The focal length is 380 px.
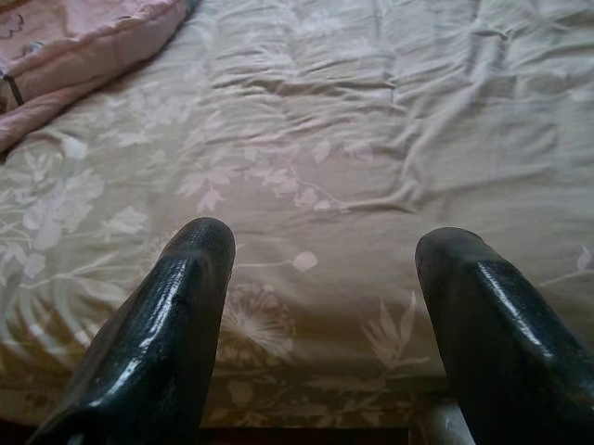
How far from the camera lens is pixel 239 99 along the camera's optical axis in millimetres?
520

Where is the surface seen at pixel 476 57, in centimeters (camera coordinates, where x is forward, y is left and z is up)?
(46.7, -23.1, 21.0)

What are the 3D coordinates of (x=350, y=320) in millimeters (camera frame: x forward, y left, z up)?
(315, -47, -83)

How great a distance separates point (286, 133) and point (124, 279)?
0.808ft

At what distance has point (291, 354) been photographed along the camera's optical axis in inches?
12.84

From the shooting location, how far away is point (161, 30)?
2.084ft

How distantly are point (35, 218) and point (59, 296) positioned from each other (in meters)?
0.133

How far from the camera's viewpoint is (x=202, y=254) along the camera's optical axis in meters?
0.078

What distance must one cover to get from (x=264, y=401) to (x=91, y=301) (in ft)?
0.673

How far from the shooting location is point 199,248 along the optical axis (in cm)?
8.0

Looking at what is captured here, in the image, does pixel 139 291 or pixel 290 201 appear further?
pixel 290 201

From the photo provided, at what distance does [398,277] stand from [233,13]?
0.610 meters

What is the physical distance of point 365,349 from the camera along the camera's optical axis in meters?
0.313

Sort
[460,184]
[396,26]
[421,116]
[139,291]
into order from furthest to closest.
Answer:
[396,26] → [421,116] → [460,184] → [139,291]

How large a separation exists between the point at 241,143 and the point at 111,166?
0.579ft

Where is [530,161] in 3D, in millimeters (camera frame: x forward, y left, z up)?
(355, -228, 58)

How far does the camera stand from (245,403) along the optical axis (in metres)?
0.398

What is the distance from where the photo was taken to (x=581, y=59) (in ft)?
1.380

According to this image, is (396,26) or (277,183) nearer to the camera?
(277,183)

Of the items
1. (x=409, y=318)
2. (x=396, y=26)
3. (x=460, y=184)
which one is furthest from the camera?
(x=396, y=26)

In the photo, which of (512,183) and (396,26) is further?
(396,26)

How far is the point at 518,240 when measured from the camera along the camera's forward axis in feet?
1.023

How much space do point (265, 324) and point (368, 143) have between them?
22.7 centimetres
